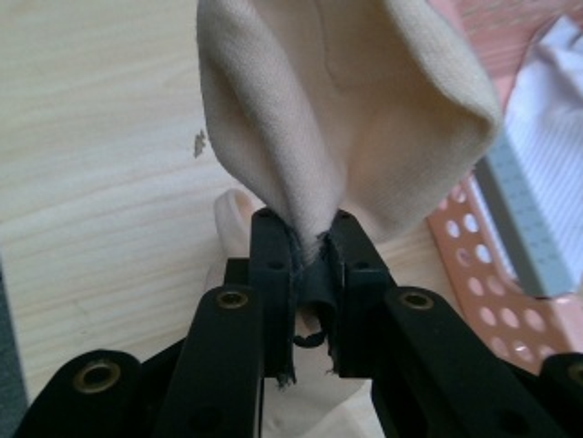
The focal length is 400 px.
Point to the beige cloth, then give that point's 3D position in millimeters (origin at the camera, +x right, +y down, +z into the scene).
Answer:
[336, 110], at (11, -27, 100)

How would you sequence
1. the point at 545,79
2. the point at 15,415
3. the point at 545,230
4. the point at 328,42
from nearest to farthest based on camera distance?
the point at 328,42, the point at 545,230, the point at 545,79, the point at 15,415

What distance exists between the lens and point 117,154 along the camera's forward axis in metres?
0.207

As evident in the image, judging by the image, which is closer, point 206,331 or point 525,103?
point 206,331

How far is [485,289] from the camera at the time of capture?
19.4cm

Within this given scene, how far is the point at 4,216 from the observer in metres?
0.191

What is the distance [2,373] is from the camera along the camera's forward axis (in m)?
0.721

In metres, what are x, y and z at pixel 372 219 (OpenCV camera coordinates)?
(0.025, 0.000, 0.124)

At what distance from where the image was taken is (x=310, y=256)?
0.100 m

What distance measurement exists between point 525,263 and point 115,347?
0.180 metres

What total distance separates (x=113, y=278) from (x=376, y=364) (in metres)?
0.155

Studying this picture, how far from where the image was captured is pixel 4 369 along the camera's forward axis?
72.2 cm

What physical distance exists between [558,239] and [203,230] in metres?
0.190

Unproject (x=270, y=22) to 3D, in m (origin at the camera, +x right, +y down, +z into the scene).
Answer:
(-0.005, -0.042, 0.084)

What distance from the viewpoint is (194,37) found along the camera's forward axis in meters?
0.229

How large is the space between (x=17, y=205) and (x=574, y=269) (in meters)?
0.289

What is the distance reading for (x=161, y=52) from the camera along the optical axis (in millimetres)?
224

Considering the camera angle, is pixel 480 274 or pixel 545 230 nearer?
pixel 545 230
